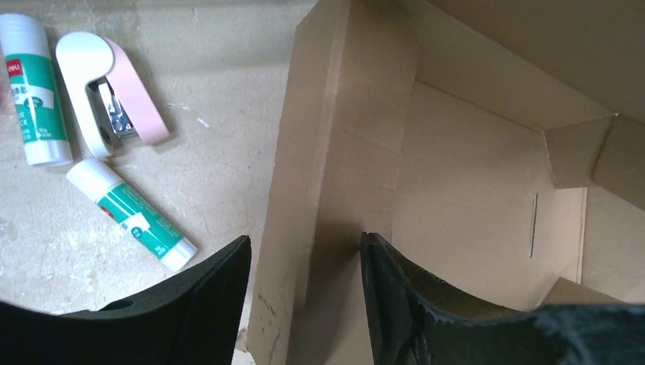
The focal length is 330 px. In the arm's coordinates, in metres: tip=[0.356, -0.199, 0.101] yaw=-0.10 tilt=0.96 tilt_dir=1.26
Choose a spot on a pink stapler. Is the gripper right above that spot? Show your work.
Pink stapler: at (115, 109)
Spot straight below the gripper: (310, 238)
Gap right in the picture ~ -0.100 m
Gap up in the picture ~ 0.068 m
Picture right, in the arm's axes = (cos(yaw), sin(yaw)) = (cos(-0.10), sin(-0.10)) = (0.995, -0.100)
Picture up, in the arm's axes = (-sin(yaw), cos(yaw)) = (0.100, 0.995)
Move = gap right * picture right + gap up * picture up = -0.100 * (0.995, -0.100) + 0.068 * (0.100, 0.995) = (-0.093, 0.078) m
Goal = tip + move = (0.356, -0.199) + (-0.093, 0.078) = (0.263, -0.121) m
Distance to move = sqrt((-0.093)**2 + 0.078**2) = 0.121 m
Lined up (within 0.02 m)? 0.121 >= 0.02, so no
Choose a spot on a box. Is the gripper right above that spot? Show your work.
Box: at (462, 137)
Spot straight below the gripper: (310, 238)
Gap right in the picture ~ 0.133 m
Gap up in the picture ~ 0.070 m
Picture right, in the arm's axes = (cos(yaw), sin(yaw)) = (cos(-0.10), sin(-0.10)) = (0.995, -0.100)
Picture up, in the arm's axes = (-sin(yaw), cos(yaw)) = (0.100, 0.995)
Move = gap right * picture right + gap up * picture up = 0.133 * (0.995, -0.100) + 0.070 * (0.100, 0.995) = (0.139, 0.056) m
Goal = tip + move = (0.356, -0.199) + (0.139, 0.056) = (0.495, -0.143) m
Distance to move = sqrt(0.139**2 + 0.056**2) = 0.150 m
Lined up (within 0.02 m)? 0.150 >= 0.02, so no
